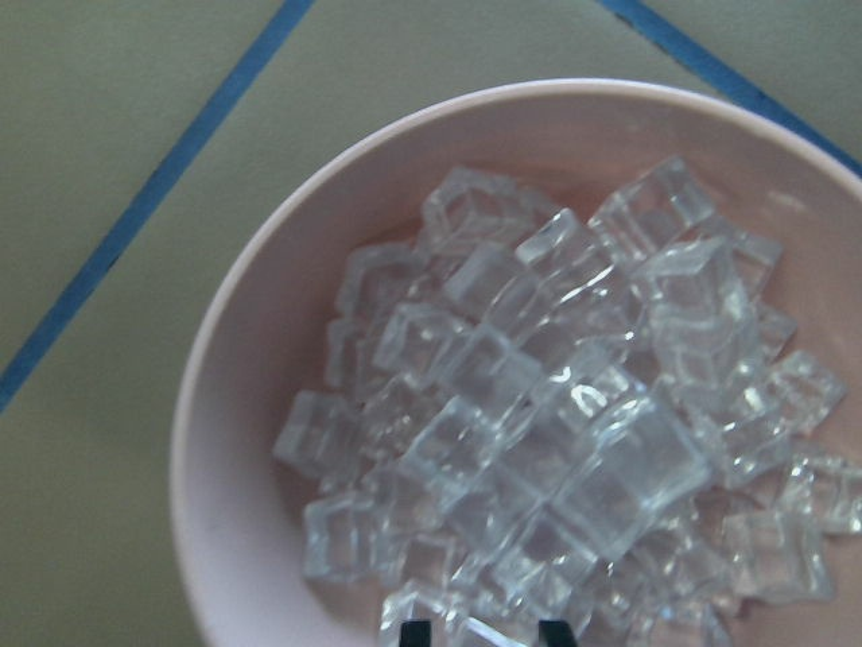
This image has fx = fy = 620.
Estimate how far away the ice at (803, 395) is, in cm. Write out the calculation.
Actual size ~ 2.2 cm
Endpoints: (773, 365), (825, 417)
Size in the image = sqrt((825 - 773)**2 + (417 - 365)**2) = 74 px
Depth = focal length * actual size / size in the image = 620 * 2.2 / 74 = 18.4 cm
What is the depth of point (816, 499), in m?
0.19
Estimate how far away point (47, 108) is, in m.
0.27
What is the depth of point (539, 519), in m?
0.19
